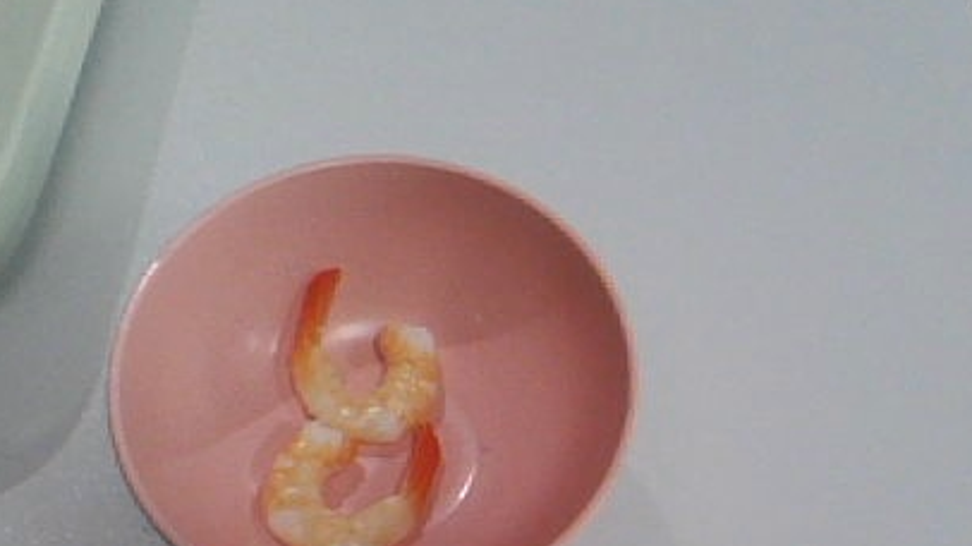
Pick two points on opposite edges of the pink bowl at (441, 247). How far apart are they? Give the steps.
Physical span ≈ 13.3 cm
Edge pixels: (111, 390), (633, 390)
Span in the image = 633 − 111 = 522 px
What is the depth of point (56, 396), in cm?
36.7
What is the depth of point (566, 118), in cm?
42.1
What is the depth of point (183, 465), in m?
0.317
